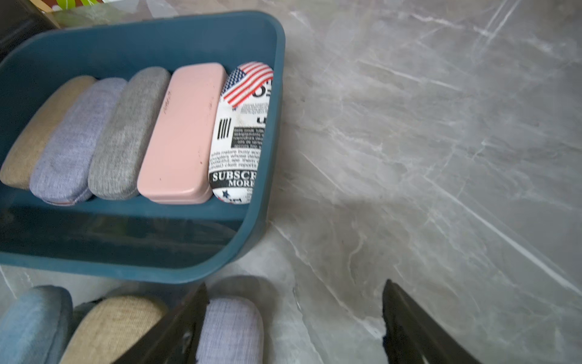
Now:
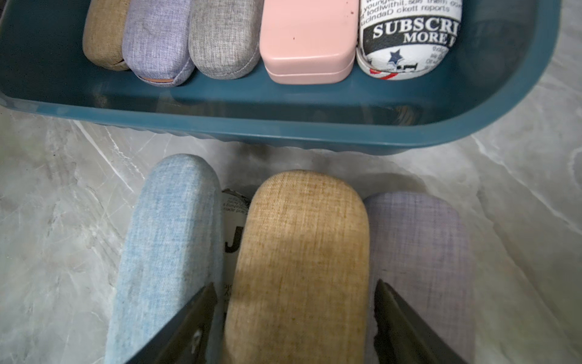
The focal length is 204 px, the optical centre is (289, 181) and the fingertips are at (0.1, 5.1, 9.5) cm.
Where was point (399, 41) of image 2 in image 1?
[226, 184]
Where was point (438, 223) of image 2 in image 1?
[236, 325]
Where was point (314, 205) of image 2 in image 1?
[119, 329]
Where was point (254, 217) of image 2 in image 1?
[72, 343]
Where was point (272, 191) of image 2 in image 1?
[93, 317]
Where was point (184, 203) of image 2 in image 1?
[15, 350]
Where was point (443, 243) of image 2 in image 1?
[236, 344]
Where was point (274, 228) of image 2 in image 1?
[82, 353]
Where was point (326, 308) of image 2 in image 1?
out of view
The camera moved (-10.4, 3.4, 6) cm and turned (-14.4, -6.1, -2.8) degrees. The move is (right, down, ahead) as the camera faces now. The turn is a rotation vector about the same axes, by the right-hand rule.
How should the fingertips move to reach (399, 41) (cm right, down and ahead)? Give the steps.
Same point in image 1: (226, 184)
Lens distortion: small
Corrected for the turn = (226, 184) rotated by (14.4, 6.1, 2.8) degrees = (249, 130)
Parallax in x = 249 - 399 = -150 px
Pixels from centre = 249 - 289 = -40 px
Depth = (focal length · move right - pixels from centre · move ahead) / parallax = (204 · (-10.4) - (-40) · 6) / (-150) = (-2121.6 - (-240)) / (-150) = -1881.6 / (-150) = 12.5 cm
Right of the camera ≈ 6.7 cm
Down from the camera ≈ -8.0 cm
Offset = (right, down, depth) - fingertips = (6.7, -8.0, 12.5) - (0.1, 5.1, 9.5) = (6.6, -13.1, 3.0) cm
Between the fingers? no
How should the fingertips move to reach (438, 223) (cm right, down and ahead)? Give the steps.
Same point in image 1: (236, 325)
Lens distortion: small
Corrected for the turn = (236, 325) rotated by (14.4, 6.1, 2.8) degrees = (259, 255)
Parallax in x = 259 - 438 = -179 px
Pixels from centre = 259 - 289 = -30 px
Depth = (focal length · move right - pixels from centre · move ahead) / parallax = (204 · (-10.4) - (-30) · 6) / (-179) = (-2121.6 - (-180)) / (-179) = -1941.6 / (-179) = 10.8 cm
Right of the camera ≈ 7.9 cm
Down from the camera ≈ 2.0 cm
Offset = (right, down, depth) - fingertips = (7.9, 2.0, 10.8) - (0.1, 5.1, 9.5) = (7.8, -3.1, 1.3) cm
Between the fingers? no
